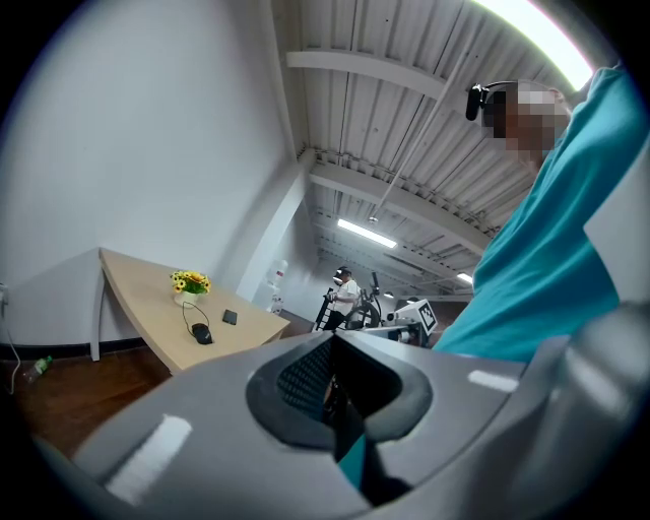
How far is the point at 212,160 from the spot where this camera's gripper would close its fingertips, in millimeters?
1442

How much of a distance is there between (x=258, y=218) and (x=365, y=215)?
7.691 feet

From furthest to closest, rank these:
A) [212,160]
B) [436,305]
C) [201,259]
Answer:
[436,305], [201,259], [212,160]

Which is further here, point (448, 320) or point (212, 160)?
point (448, 320)

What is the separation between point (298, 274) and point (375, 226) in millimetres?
2745

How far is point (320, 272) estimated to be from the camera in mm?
4969

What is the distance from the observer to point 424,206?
6.721 feet

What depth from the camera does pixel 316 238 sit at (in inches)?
200.43

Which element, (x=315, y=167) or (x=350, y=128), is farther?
(x=315, y=167)

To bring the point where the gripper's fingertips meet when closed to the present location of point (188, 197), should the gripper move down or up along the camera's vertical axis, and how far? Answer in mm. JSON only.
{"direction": "up", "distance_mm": 505}

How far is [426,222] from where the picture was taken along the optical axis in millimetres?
2078

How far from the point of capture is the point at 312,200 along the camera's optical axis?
344.8 cm

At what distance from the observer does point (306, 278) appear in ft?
16.143

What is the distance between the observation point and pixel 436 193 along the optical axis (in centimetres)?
190.3

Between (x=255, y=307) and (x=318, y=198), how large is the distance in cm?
288.9

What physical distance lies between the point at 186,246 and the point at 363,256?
4583 millimetres

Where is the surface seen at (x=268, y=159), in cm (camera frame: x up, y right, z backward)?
(115.2, -67.4, -153.8)

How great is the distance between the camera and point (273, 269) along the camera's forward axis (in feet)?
7.937

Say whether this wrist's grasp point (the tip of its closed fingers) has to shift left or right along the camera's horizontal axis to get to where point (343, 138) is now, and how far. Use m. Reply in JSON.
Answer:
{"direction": "right", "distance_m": 0.219}

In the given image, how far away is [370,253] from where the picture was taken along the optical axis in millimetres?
4767

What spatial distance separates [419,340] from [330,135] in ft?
7.821

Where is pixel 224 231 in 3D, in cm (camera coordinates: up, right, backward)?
(28.6, -103.6, -138.5)

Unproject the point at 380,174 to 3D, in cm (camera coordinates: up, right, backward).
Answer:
(129.0, 81.1, -208.7)

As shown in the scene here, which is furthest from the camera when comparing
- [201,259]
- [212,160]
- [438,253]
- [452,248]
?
[438,253]

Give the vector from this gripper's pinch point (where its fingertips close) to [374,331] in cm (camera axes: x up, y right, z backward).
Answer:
(-7.1, 7.3, -13.2)

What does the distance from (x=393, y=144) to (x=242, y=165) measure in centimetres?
173.3

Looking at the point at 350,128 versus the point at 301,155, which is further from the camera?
the point at 301,155
